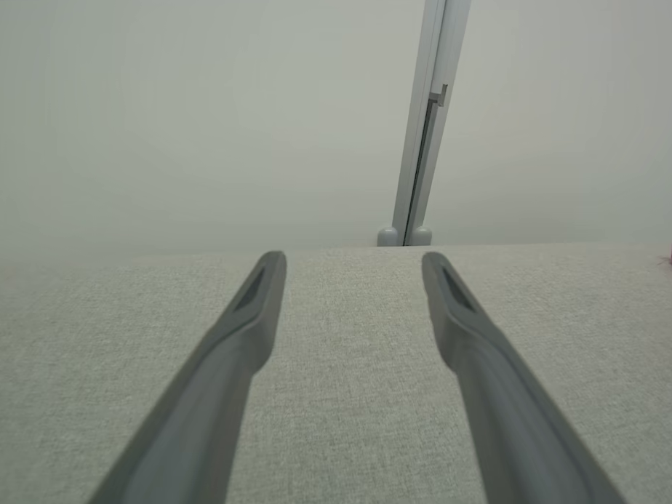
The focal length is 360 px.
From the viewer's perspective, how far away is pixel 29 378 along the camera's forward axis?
230mm

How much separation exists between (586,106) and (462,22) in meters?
0.286

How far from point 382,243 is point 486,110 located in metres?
0.302

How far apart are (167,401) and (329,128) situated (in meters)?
0.562

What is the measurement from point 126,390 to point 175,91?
45.7cm

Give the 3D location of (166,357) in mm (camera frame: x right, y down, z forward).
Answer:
(-111, 69, 246)

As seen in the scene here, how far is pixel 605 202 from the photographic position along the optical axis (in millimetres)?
704

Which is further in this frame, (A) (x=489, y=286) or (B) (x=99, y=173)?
(B) (x=99, y=173)

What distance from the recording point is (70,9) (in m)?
0.467

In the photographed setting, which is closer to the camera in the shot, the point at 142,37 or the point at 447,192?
the point at 142,37

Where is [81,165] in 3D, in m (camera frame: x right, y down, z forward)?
(-0.397, -0.137, 0.578)

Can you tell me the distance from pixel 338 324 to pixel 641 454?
0.200 meters

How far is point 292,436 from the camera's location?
0.648 feet

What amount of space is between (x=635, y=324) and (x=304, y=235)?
516mm

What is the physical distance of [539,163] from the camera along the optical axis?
643mm

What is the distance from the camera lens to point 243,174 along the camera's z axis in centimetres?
60.7

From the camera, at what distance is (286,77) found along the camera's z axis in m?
0.531

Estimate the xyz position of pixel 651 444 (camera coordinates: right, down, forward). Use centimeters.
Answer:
(18.1, 11.2, 18.9)

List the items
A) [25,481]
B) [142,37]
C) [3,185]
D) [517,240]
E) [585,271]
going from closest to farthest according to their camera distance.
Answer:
1. [25,481]
2. [585,271]
3. [142,37]
4. [3,185]
5. [517,240]

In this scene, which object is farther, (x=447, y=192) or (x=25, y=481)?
(x=447, y=192)

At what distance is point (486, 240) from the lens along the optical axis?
0.729m

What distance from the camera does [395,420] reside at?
0.673ft

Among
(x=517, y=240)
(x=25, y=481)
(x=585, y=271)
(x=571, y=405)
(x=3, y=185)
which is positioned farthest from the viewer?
(x=517, y=240)
